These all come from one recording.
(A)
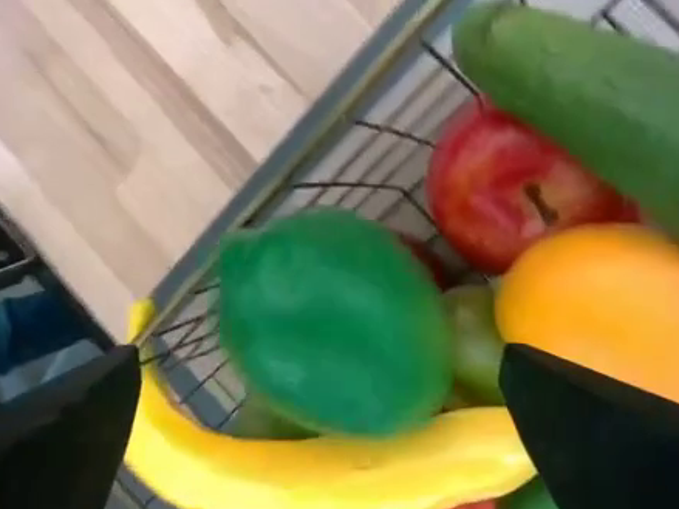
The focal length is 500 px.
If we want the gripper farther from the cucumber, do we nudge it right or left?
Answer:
left
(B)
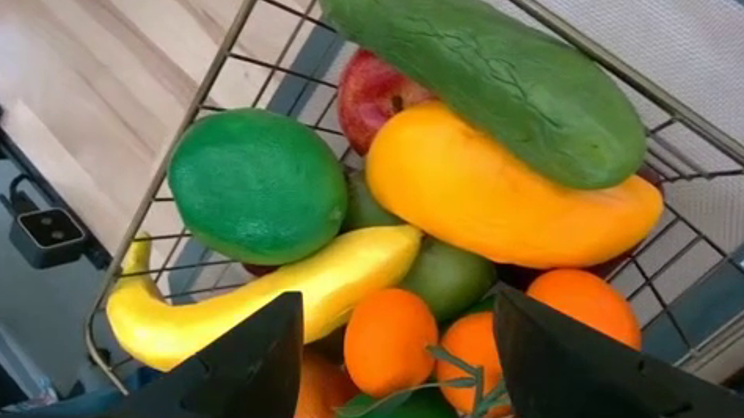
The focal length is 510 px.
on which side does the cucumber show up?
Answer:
right
